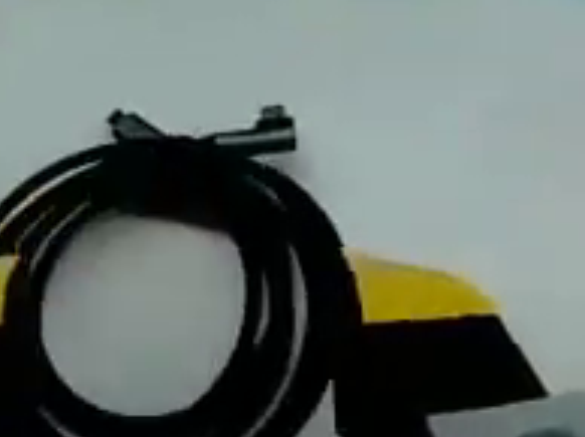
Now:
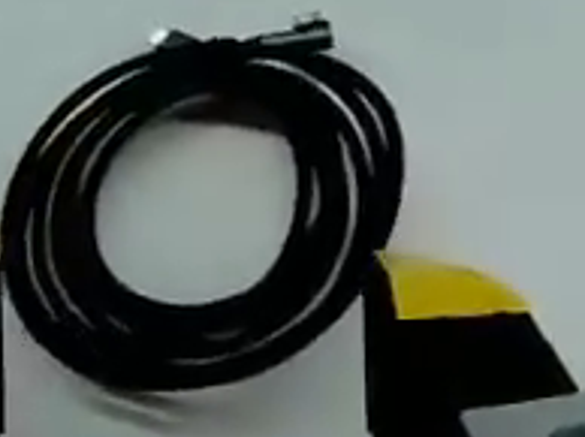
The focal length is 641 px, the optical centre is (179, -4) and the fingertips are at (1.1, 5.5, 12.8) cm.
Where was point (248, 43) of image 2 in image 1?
[203, 142]
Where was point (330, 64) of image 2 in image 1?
[281, 178]
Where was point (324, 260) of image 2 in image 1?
[273, 375]
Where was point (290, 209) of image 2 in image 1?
[239, 315]
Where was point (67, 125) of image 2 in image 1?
[17, 214]
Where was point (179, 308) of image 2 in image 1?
[130, 419]
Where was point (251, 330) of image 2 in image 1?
out of view
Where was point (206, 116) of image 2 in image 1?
[158, 212]
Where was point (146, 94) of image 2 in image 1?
[97, 188]
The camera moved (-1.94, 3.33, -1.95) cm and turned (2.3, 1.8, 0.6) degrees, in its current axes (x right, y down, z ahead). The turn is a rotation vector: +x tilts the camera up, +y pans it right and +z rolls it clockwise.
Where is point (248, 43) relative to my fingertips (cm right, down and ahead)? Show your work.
Same point in image 1: (203, 142)
Lens distortion: small
Corrected for the turn = (203, 142) rotated by (-2.3, -1.8, -0.6) degrees = (185, 169)
Parallax in y = 169 - 43 = 126 px
Pixels from centre = 169 - (-4) = 173 px
Depth = (focal length * move down - pixels from centre * move ahead) / parallax = (641 * 3.33 - 173 * (-1.95)) / 126 = (2134.53 - (-337.35)) / 126 = 2471.88 / 126 = 19.6 cm
Right of the camera = (x - centre x) * depth / focal length = (248 - 179) * 19.6 / 641 = 2.1 cm
Down from the camera = (y - centre y) * depth / focal length = (43 - (-4)) * 19.6 / 641 = 1.4 cm
Offset = (right, down, depth) - fingertips = (2.1, 1.4, 19.6) - (1.1, 5.5, 12.8) = (1.0, -4.1, 6.8) cm
Would closing now pinch that exact spot? no
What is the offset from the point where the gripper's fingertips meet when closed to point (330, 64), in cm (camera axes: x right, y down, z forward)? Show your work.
Same point in image 1: (281, 178)
Lens distortion: small
Corrected for the turn = (281, 178) rotated by (-2.3, -1.8, -0.6) degrees = (264, 204)
Parallax in y = 204 - 64 = 140 px
Pixels from centre = 204 - (-4) = 208 px
Depth = (focal length * move down - pixels from centre * move ahead) / parallax = (641 * 3.33 - 208 * (-1.95)) / 140 = (2134.53 - (-405.6)) / 140 = 2540.13 / 140 = 18.1 cm
Right of the camera ≈ 4.4 cm
Down from the camera ≈ 2.0 cm
Offset = (right, down, depth) - fingertips = (4.4, 2.0, 18.1) - (1.1, 5.5, 12.8) = (3.3, -3.5, 5.3) cm
Would closing now pinch that exact spot? no
